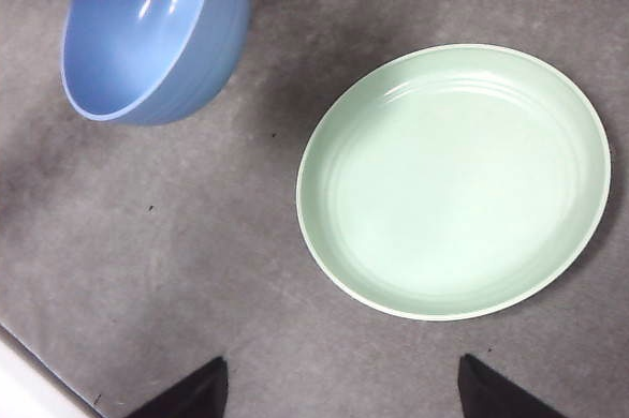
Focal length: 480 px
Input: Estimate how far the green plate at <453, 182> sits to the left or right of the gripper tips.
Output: Approximately 7.8 cm right.
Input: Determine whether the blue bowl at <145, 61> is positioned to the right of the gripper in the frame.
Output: nope
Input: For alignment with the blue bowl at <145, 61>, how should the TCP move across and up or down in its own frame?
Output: It's 13.6 cm left and 7.6 cm up.
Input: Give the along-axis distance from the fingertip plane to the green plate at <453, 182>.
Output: Still 22.8 cm.
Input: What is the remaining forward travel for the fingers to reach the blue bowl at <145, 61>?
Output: 26.0 cm forward.
